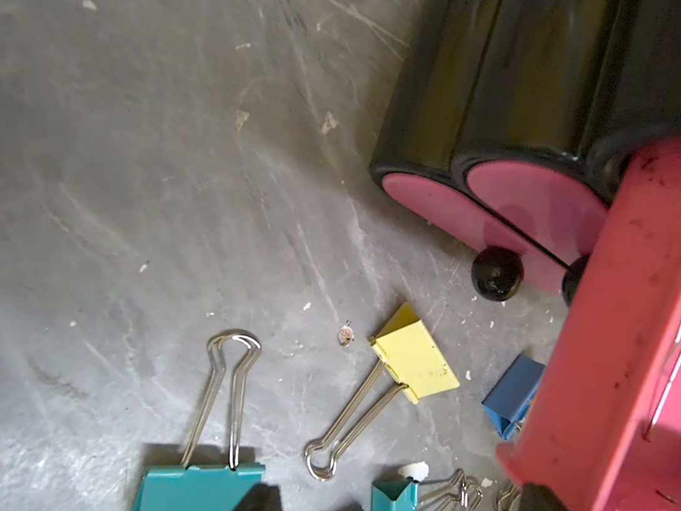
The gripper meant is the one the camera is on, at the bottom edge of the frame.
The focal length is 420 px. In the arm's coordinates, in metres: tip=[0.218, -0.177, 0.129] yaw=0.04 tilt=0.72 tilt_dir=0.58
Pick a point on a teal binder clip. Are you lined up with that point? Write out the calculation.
Teal binder clip: pixel (187, 497)
Where the gripper would land if it went straight down: (230, 359)
Gap right in the image ≈ -0.024 m
Gap up in the image ≈ -0.049 m
Image right, in the arm's axes = (cos(yaw), sin(yaw)) = (cos(0.04), sin(0.04)) = (0.999, 0.040)
Image up, in the arm's axes = (-sin(yaw), cos(yaw)) = (-0.040, 0.999)
Move = gap right × image right + gap up × image up = -0.024 × (0.999, 0.040) + (-0.049) × (-0.040, 0.999) = (-0.022, -0.050) m
New position = tip + move = (0.218, -0.177) + (-0.022, -0.050) = (0.196, -0.227) m
Length of the move = √((-0.022)² + (-0.050)²) = 0.055 m
Lined up (within 0.02 m)? 0.055 ≥ 0.02, so no
